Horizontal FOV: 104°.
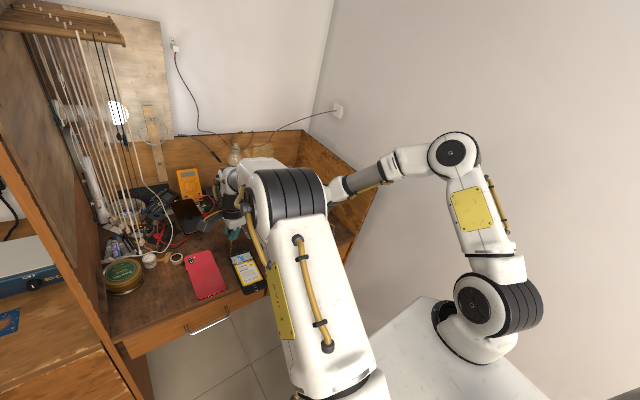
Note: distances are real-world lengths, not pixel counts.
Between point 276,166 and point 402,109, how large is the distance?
1.920 ft

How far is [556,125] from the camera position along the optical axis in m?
0.522

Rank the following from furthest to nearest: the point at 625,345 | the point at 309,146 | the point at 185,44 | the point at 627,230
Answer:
the point at 309,146, the point at 185,44, the point at 625,345, the point at 627,230

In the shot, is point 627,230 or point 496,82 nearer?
point 627,230

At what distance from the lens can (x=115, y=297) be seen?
62.4 centimetres

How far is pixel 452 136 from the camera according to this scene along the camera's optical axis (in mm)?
471

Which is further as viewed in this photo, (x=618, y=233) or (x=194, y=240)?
(x=194, y=240)

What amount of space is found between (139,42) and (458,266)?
108.0cm

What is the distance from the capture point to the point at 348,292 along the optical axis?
0.260m

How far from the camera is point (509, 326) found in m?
0.385

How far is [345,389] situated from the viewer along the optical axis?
217mm

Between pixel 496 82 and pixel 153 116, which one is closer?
pixel 496 82

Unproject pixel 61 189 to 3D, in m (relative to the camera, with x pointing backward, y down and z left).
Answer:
(-0.457, -0.019, 0.471)

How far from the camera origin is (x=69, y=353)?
20.41 inches

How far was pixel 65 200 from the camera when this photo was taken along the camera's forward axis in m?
0.464

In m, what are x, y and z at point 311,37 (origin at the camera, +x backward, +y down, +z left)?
(-0.937, -0.608, 0.032)

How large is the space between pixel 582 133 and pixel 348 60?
0.700 metres

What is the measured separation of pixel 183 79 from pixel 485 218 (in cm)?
88.6

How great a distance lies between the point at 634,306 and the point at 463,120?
1.667 ft

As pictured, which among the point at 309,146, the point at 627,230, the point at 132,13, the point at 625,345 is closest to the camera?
the point at 627,230

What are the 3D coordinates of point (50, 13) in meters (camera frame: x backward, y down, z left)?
(-0.422, -0.314, 0.454)

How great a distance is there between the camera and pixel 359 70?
885 millimetres

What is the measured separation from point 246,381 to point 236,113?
120.0cm
